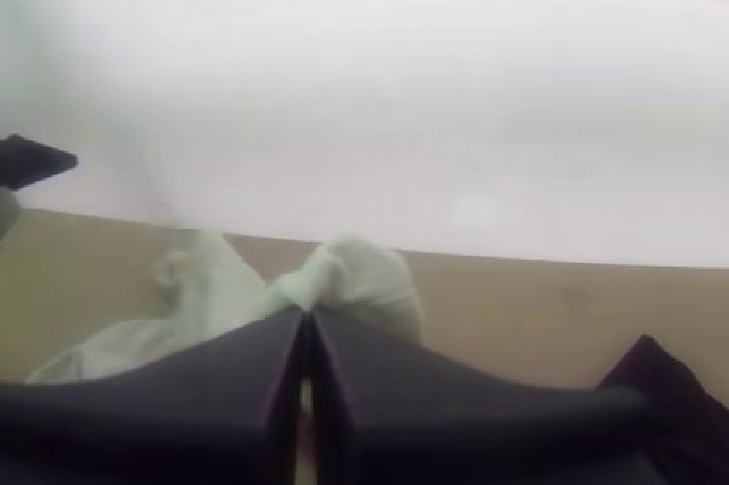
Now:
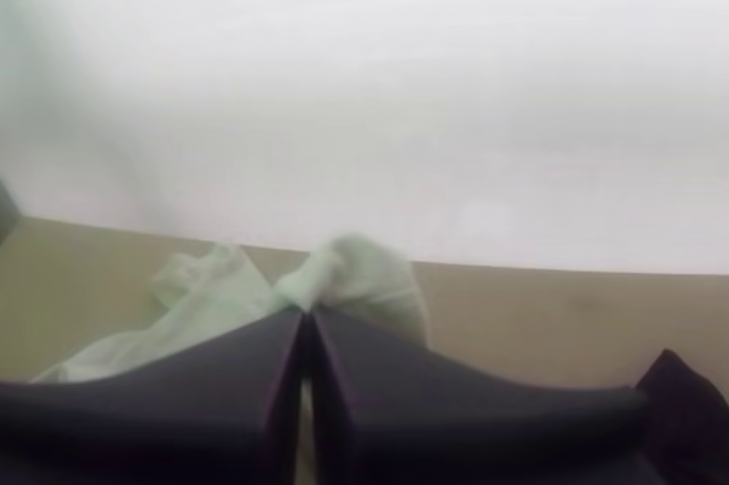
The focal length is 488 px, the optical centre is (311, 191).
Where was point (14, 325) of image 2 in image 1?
[20, 315]
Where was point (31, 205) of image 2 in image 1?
[33, 197]
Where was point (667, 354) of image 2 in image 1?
[645, 339]
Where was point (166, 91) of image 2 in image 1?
[170, 87]
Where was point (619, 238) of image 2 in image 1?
[604, 233]
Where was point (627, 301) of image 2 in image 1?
[610, 293]
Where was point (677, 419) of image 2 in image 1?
[655, 402]
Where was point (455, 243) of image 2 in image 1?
[447, 236]
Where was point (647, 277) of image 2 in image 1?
[629, 270]
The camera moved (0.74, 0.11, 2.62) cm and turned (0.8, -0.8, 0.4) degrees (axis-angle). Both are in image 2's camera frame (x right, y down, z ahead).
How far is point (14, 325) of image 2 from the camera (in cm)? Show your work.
In image 1: (20, 315)
Lens distortion: too large to triangulate
Depth ≈ 58.6 cm
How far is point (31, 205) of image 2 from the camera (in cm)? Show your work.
In image 1: (33, 197)
Lens distortion: too large to triangulate
Depth ≈ 110.9 cm
